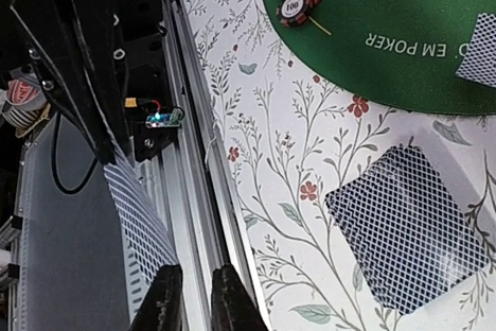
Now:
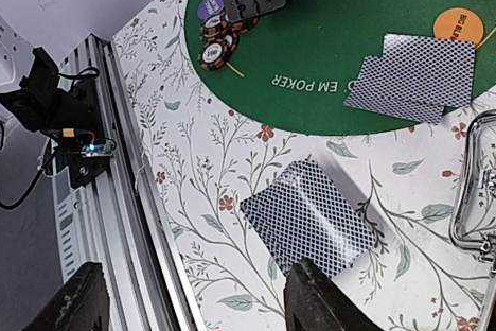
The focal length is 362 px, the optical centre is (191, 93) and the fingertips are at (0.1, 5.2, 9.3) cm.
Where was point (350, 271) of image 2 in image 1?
[451, 293]
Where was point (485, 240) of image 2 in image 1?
out of view
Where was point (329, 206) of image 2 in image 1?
[433, 208]
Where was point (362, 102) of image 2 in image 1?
[479, 73]
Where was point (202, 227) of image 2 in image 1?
[279, 218]
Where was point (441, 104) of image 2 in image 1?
out of view
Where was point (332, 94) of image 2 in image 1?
[439, 60]
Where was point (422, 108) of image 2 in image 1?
out of view
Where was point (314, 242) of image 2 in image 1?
[412, 254]
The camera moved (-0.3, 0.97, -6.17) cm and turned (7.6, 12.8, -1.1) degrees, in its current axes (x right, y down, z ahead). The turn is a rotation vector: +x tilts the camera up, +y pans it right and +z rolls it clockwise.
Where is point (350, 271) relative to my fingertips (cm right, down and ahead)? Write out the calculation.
Same point in image 1: (451, 293)
Lens distortion: too large to triangulate
Depth ≈ 23.0 cm
Right of the camera ≈ 11.8 cm
Down from the camera ≈ 13.3 cm
Offset = (right, down, depth) - fingertips = (11.8, 13.3, 23.0) - (0.1, 5.2, 9.3) = (11.7, 8.1, 13.7) cm
Between the fingers? no
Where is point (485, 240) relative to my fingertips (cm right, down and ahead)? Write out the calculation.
Same point in image 1: out of view, so can't triangulate
Depth ≈ 16.3 cm
Right of the camera ≈ 18.6 cm
Down from the camera ≈ 9.3 cm
Offset = (right, down, depth) - fingertips = (18.6, 9.3, 16.3) - (0.1, 5.2, 9.3) = (18.5, 4.1, 7.0) cm
Between the fingers? no
